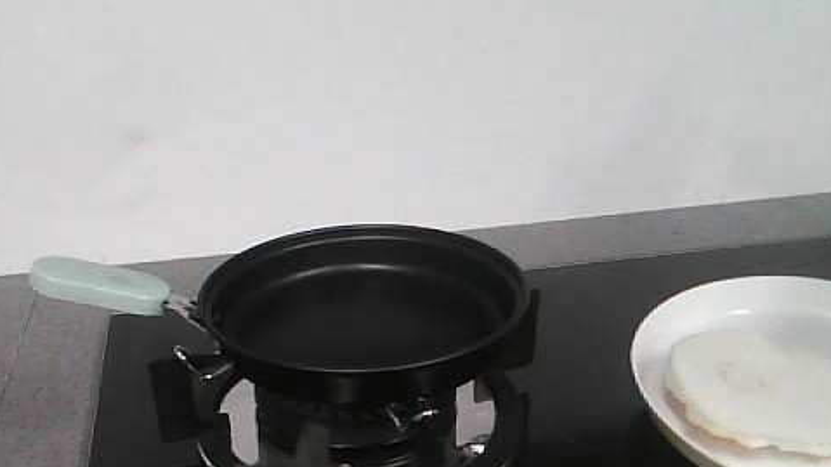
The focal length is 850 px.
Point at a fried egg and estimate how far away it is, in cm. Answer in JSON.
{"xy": [757, 389], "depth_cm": 43.2}
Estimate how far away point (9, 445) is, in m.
0.482
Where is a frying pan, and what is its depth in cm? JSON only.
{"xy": [340, 313], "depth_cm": 46.7}
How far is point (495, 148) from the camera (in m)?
0.696
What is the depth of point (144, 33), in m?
0.620
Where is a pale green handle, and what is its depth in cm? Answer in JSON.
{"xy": [66, 278], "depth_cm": 39.2}
